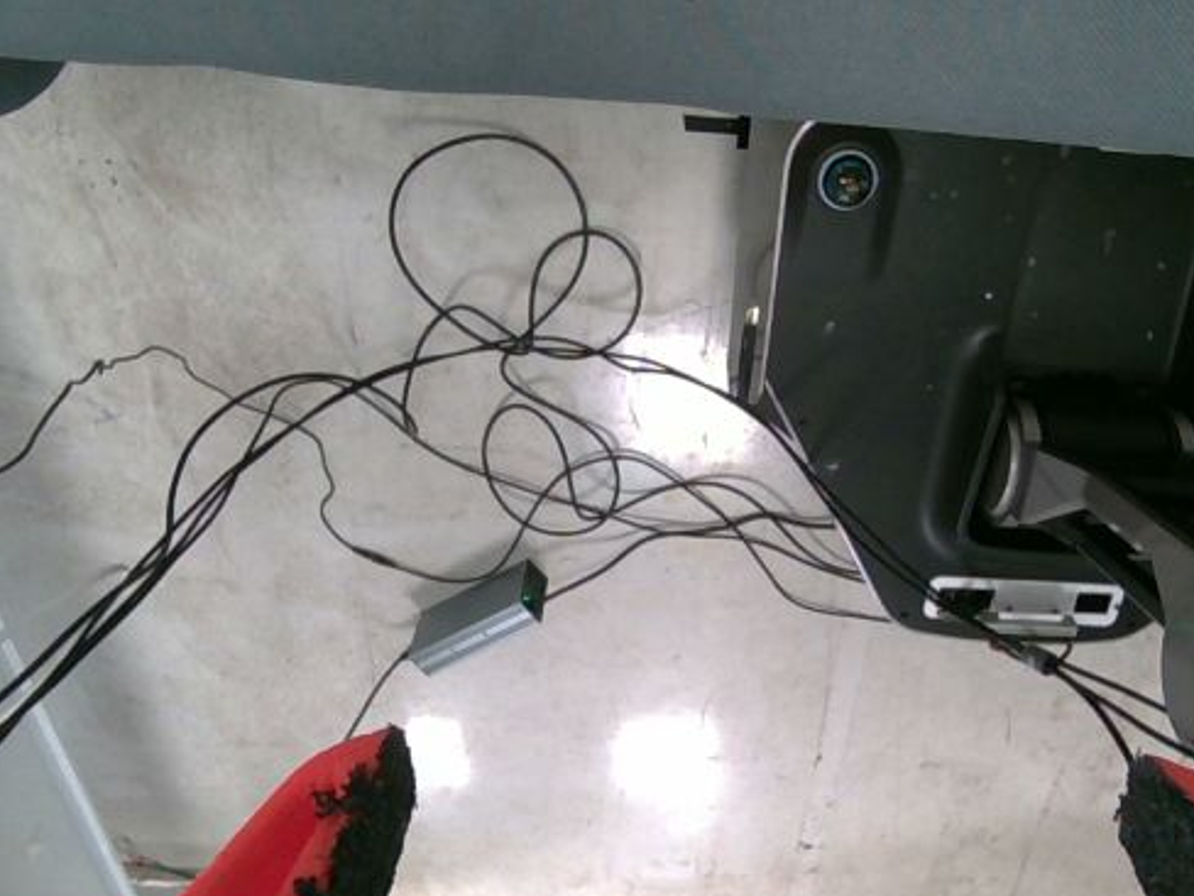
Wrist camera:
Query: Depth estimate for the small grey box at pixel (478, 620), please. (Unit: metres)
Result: 1.34m
